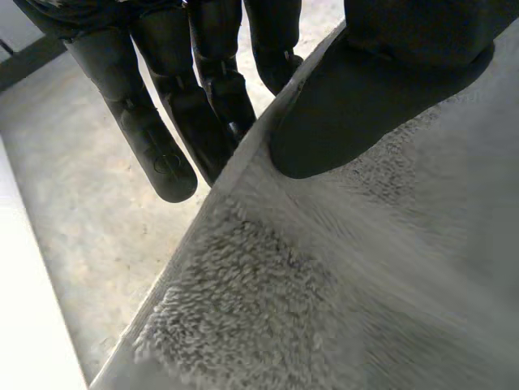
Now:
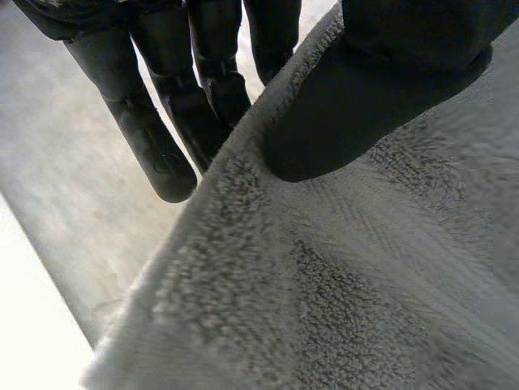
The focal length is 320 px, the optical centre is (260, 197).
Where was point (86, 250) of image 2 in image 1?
[105, 299]
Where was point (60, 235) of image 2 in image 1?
[82, 280]
